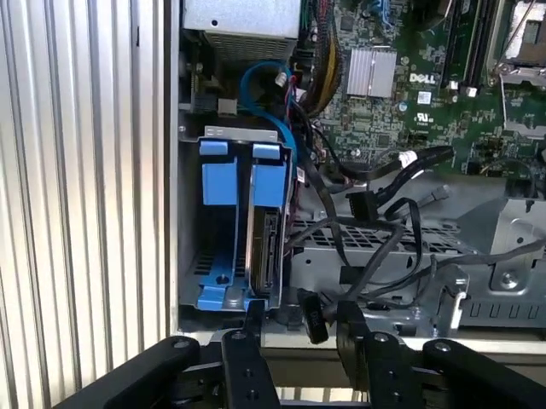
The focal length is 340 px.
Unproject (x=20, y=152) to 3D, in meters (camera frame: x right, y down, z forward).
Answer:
(-0.269, -0.059, 0.353)

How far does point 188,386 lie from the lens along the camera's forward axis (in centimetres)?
10.0

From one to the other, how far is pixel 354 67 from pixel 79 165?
300 millimetres

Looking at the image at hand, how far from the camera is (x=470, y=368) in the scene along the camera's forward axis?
9.4 cm

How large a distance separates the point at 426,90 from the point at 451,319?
0.22m

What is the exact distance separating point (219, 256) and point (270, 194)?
0.12m

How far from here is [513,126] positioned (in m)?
0.32

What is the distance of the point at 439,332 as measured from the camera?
0.26 meters

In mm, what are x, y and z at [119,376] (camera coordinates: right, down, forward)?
(-41, 45, 89)

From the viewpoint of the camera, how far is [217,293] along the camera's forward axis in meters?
0.24

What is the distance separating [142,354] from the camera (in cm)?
10.1

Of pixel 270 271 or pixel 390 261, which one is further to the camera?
pixel 390 261

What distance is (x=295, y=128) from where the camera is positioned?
0.26 meters

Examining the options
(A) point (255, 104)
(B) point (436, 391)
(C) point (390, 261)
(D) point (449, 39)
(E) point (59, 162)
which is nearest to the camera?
(B) point (436, 391)

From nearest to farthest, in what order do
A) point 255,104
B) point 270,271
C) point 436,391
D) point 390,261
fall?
point 436,391 → point 270,271 → point 255,104 → point 390,261

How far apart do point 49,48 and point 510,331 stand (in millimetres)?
523

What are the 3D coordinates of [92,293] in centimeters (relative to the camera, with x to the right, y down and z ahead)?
(-21.3, 10.0, 39.3)

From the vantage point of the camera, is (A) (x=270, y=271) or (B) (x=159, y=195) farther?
(B) (x=159, y=195)

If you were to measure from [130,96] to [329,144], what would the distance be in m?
0.21

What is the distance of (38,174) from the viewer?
14.06 inches

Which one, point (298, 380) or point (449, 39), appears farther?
point (449, 39)

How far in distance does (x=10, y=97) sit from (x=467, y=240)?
0.47 meters

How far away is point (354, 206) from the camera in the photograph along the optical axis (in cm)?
16.3
